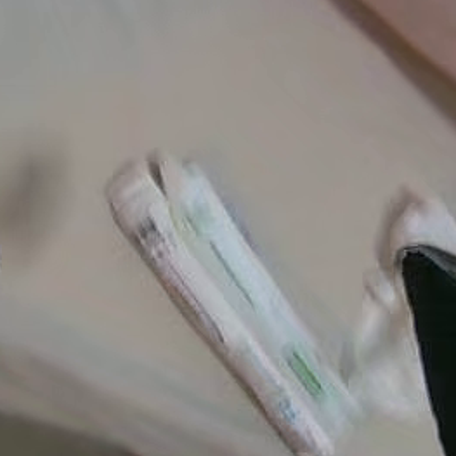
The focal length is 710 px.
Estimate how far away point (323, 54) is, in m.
0.299
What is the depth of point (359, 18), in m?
0.305
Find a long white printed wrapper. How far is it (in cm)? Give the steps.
Position in the image: (165, 203)
Opposite edges: (133, 162), (338, 440)
Size in the image = sqrt((338 - 133)^2 + (440 - 162)^2) = 345 px
Physical size: about 13.0 cm
Distance = focal length * physical size / size in the image = 710 * 13.0 / 345 = 26.8 cm
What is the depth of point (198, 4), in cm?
29.8
